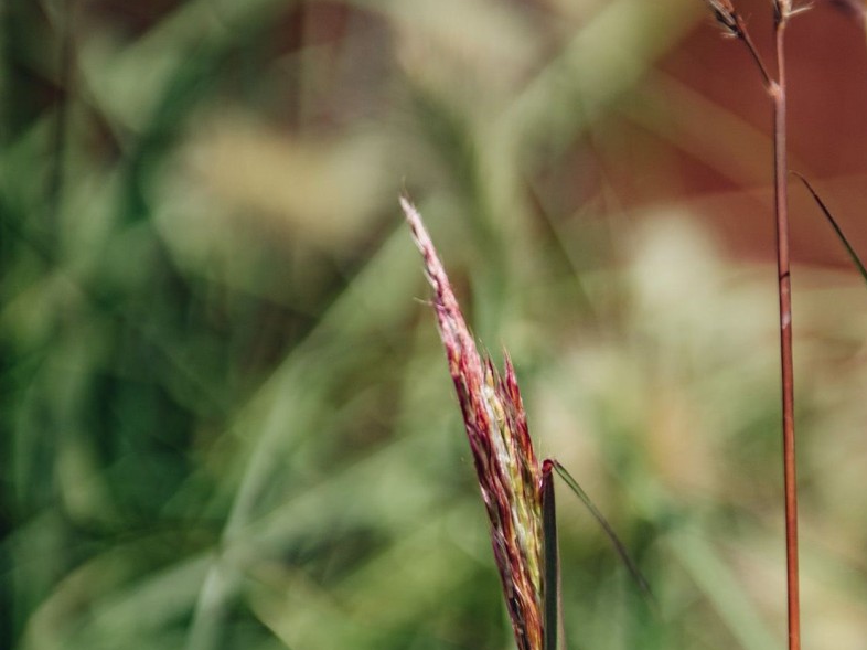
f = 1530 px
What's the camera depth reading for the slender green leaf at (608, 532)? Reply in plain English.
It's roughly 36.1 centimetres from the lens.
